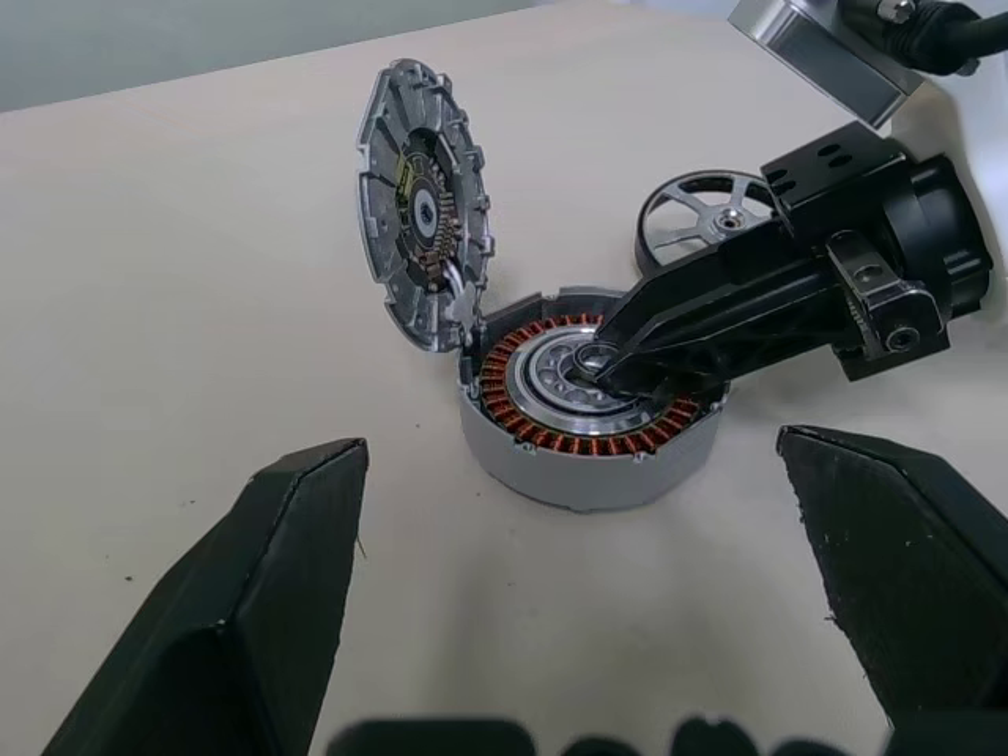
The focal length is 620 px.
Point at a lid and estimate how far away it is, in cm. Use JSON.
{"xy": [426, 203], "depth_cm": 16.4}
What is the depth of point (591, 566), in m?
0.168
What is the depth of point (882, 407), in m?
0.204
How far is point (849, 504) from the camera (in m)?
0.085
